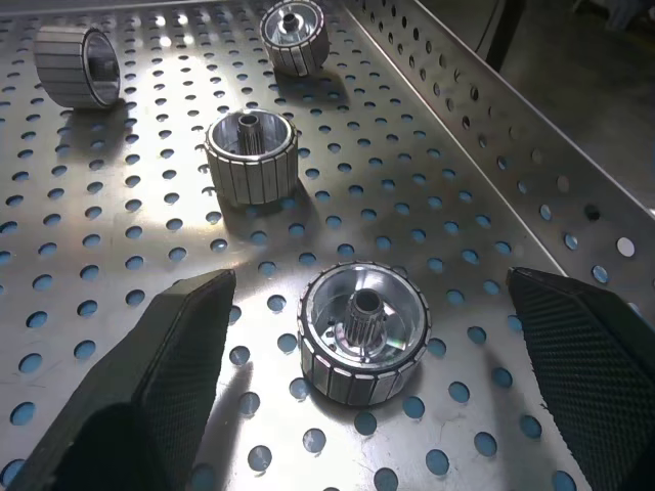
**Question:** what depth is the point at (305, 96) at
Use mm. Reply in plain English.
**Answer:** The distance from the camera to the point at (305, 96) is 215 mm.

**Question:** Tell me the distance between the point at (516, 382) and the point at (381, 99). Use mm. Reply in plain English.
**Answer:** Going straight from the point at (516, 382) to the point at (381, 99) covers 155 mm.

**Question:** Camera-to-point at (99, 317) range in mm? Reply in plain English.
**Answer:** The estimated depth of the point at (99, 317) from the camera is 129 mm.

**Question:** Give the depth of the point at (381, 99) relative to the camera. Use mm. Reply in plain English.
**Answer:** Judging by eye, the point at (381, 99) is 214 mm from the camera.

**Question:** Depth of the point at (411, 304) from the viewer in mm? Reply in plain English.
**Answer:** Relative to the camera, the point at (411, 304) sits at a depth of 115 mm.

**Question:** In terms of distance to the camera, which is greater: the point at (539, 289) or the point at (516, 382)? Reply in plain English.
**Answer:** Given the point at (539, 289) and the point at (516, 382), the farther one from the lens is the point at (516, 382).

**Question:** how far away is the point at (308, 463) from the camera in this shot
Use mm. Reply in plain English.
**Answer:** The point at (308, 463) lies at roughly 105 mm from the camera.

